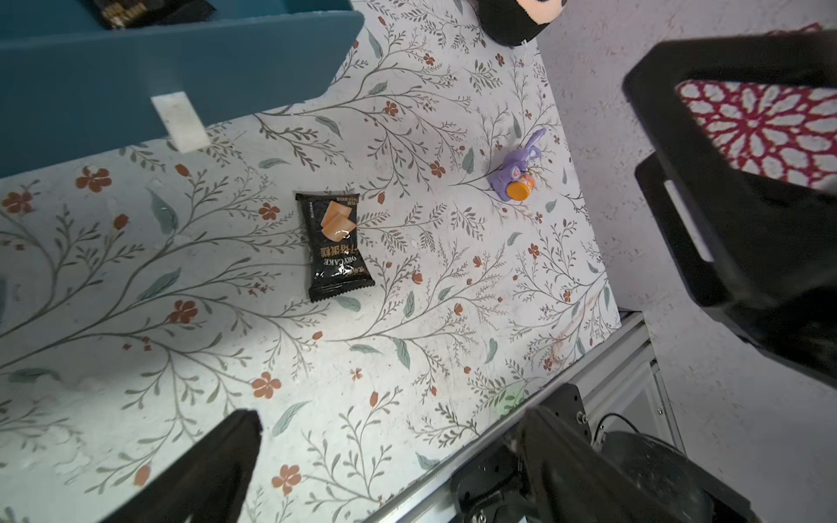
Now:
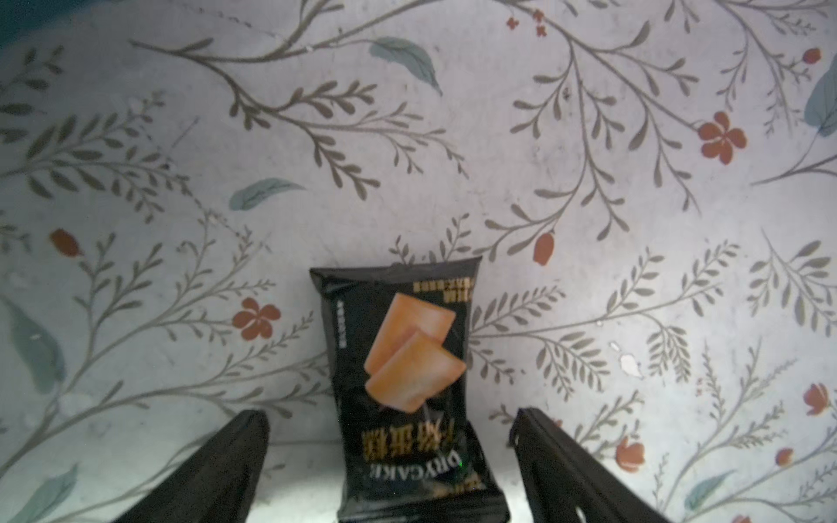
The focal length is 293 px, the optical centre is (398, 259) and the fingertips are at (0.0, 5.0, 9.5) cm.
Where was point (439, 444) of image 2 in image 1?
[346, 250]
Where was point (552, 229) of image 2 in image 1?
[383, 191]
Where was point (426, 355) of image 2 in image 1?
[342, 220]
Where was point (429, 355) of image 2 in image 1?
[344, 221]
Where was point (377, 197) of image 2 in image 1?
[318, 171]
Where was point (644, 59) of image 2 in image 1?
[410, 139]
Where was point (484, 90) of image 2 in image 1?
[357, 140]
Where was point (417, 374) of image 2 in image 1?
[340, 227]
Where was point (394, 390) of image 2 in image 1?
[331, 232]
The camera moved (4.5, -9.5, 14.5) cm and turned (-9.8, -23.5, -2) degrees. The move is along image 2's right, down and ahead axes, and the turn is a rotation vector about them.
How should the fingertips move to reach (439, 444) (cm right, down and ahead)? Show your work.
In image 1: (346, 250)
Lens distortion: small
Corrected for the turn = (346, 250) rotated by (9.8, 23.5, 2) degrees = (470, 198)
Parallax in y = 198 − 444 = -246 px
Pixels from centre = 198 − 259 = -61 px
Depth = (focal length × move down − pixels from centre × move ahead) ÷ parallax = (293 × (-9.5) − (-61) × 14.5) ÷ (-246) = (-2783.5 − (-884.5)) ÷ (-246) = -1899 ÷ (-246) = 7.7 cm
Right of the camera ≈ 1.1 cm
Down from the camera ≈ 4.6 cm
Offset = (right, down, depth) − fingertips = (1.1, 4.6, 7.7) − (0.0, 5.0, 9.5) = (1.1, -0.4, -1.8) cm
Is that point where the fingertips would close? maybe
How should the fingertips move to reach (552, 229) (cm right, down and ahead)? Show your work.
In image 1: (383, 191)
Lens distortion: small, but non-square pixels can throw off triangulation
Depth by eye ≈ 10.3 cm
Right of the camera = (x − centre x) × depth ÷ focal length = (552 − 398) × 10.3 ÷ 293 = 5.4 cm
Down from the camera = (y − centre y) × depth ÷ focal length = (229 − 259) × 10.3 ÷ 293 = -1.1 cm
Offset = (right, down, depth) − fingertips = (5.4, -1.1, 10.3) − (0.0, 5.0, 9.5) = (5.4, -6.1, 0.8) cm
Is that point where the fingertips would close? no
